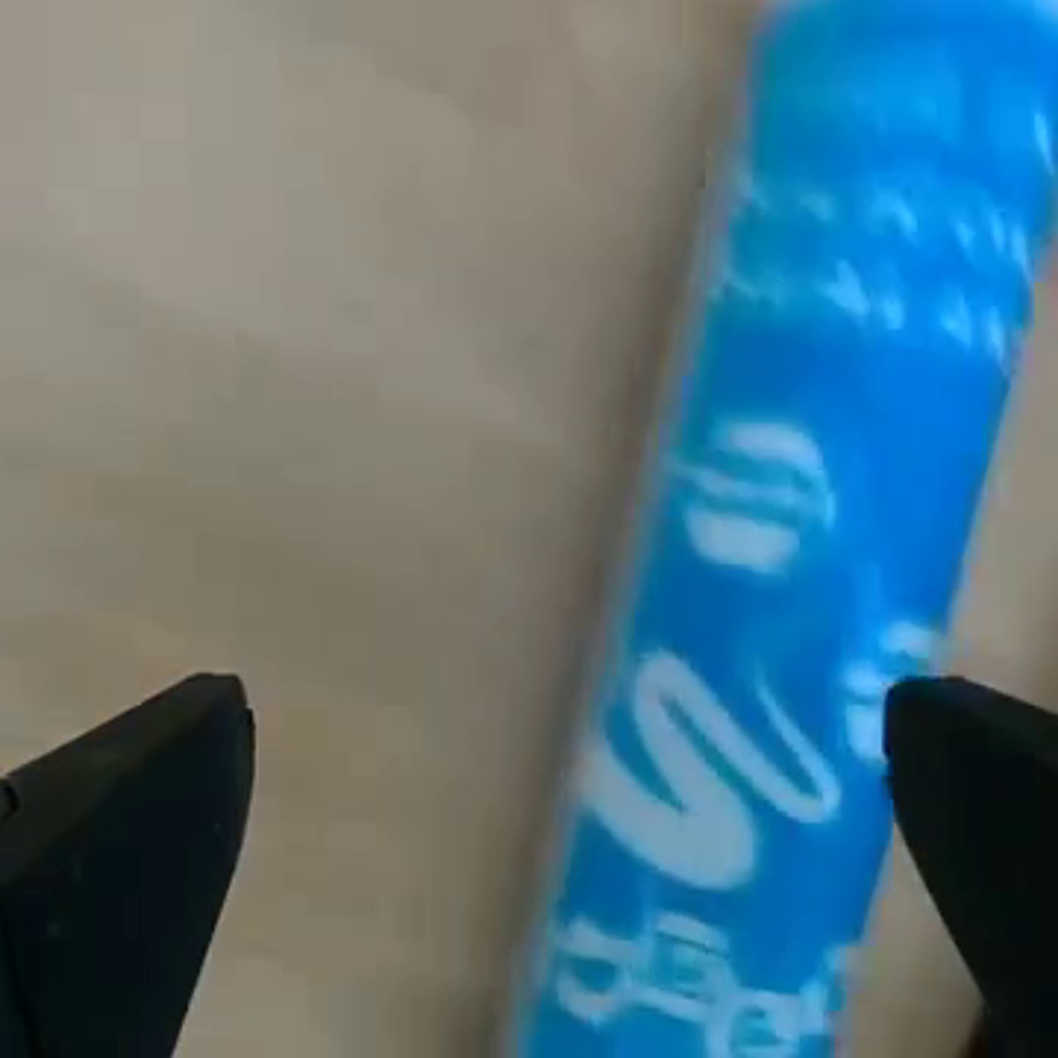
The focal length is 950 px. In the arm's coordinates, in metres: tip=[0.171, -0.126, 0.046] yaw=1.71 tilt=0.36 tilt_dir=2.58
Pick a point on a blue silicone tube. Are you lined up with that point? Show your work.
Blue silicone tube: at (877, 236)
Spot straight below the gripper: (453, 613)
Error right in the picture: about 0.058 m
Error up in the picture: about 0.061 m
Picture right, in the arm's axes = (cos(yaw), sin(yaw)) = (cos(1.71), sin(1.71)) = (-0.139, 0.990)
Picture up, in the arm's axes = (-sin(yaw), cos(yaw)) = (-0.990, -0.139)
Move = error right * picture right + error up * picture up = 0.058 * (-0.139, 0.990) + 0.061 * (-0.990, -0.139) = (-0.068, 0.049) m
New position = tip + move = (0.171, -0.126) + (-0.068, 0.049) = (0.103, -0.077) m
Length of the move = sqrt((-0.068)^2 + 0.049^2) = 0.084 m
Lined up (within 0.02 m)? 0.084 >= 0.02, so no
